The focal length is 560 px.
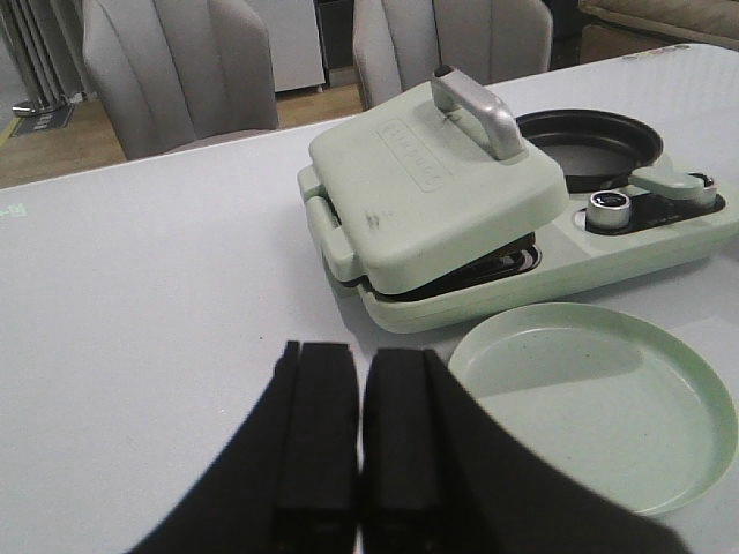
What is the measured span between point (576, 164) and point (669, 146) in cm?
21.7

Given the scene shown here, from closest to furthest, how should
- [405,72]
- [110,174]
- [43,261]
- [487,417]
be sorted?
[487,417], [43,261], [110,174], [405,72]

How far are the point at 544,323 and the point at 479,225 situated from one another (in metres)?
0.11

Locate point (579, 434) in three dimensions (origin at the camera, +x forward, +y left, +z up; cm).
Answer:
(37.8, -13.8, -12.2)

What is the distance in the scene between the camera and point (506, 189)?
413 mm

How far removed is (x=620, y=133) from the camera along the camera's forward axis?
61.2cm

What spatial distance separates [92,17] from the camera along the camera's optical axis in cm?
144.0

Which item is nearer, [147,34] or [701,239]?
[701,239]

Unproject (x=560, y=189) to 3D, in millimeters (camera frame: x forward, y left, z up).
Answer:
(411, -138, 45)

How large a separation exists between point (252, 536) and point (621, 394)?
1.292ft

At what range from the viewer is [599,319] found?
1.475 ft

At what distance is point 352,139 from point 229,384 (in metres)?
0.26

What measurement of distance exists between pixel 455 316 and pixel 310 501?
0.38 m

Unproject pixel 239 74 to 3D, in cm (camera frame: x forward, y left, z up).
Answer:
(163.2, 37.5, 50.7)

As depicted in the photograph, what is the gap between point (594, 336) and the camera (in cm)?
44.9

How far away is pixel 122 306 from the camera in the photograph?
0.56 meters

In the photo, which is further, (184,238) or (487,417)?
(184,238)

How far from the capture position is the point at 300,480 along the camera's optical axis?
77 mm

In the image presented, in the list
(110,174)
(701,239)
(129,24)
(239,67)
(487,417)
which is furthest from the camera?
(239,67)

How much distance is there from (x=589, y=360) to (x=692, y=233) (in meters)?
0.14

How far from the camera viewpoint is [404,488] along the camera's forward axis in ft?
0.26

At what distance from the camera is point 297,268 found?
579 mm

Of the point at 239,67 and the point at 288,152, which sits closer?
the point at 288,152
